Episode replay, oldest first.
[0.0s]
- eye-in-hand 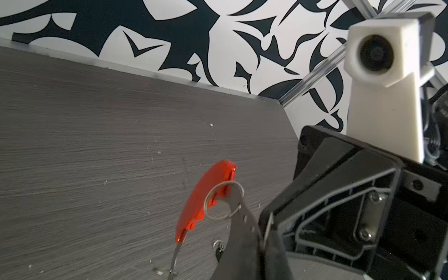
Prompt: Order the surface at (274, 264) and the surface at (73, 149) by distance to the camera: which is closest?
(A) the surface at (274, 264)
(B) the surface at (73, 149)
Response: A

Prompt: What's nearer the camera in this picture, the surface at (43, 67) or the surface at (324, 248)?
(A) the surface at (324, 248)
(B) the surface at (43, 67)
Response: A

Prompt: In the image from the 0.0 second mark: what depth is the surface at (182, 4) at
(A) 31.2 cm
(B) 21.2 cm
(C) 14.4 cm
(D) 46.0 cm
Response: D

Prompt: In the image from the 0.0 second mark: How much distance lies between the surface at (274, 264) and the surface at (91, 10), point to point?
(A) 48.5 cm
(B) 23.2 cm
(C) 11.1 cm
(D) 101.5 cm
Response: A

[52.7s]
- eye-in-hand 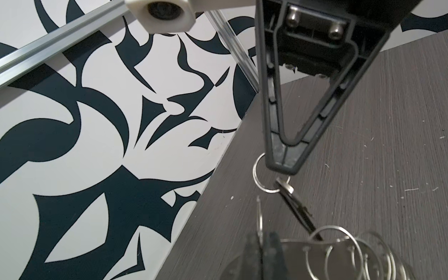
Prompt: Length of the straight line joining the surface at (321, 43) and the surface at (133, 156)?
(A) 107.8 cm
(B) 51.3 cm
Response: B

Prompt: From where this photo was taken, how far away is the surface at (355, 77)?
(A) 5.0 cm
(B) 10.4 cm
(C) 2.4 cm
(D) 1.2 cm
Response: B

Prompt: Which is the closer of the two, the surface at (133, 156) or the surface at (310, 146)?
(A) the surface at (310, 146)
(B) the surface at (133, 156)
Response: A

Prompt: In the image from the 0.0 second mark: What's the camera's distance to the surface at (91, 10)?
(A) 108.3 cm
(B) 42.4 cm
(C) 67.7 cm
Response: B

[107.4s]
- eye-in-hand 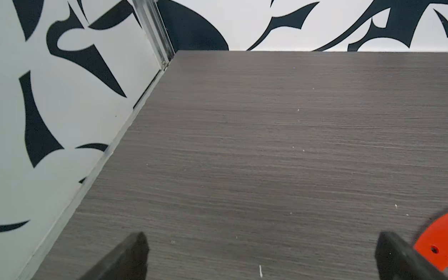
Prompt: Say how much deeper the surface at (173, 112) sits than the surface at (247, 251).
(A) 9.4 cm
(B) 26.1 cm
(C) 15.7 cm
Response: C

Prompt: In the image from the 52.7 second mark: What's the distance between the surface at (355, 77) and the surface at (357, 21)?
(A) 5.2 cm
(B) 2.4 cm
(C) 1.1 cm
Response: B

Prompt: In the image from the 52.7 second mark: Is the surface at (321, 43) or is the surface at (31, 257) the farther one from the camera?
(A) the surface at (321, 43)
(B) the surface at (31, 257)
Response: B

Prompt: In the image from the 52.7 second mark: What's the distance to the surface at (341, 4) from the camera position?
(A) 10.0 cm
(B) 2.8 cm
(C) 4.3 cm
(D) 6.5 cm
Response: A

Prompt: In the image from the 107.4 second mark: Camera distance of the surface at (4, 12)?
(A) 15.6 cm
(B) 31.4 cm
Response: B

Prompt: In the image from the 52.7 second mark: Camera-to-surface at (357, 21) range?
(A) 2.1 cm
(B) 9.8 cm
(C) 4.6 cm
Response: B

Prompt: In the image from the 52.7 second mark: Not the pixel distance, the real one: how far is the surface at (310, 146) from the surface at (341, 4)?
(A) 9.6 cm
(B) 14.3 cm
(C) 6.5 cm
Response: C

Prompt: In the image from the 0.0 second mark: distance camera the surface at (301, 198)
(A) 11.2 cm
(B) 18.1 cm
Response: A

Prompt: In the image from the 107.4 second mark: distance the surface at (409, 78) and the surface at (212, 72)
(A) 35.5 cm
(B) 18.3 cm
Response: A

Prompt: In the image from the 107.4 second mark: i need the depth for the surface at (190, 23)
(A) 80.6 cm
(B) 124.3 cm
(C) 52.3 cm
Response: C

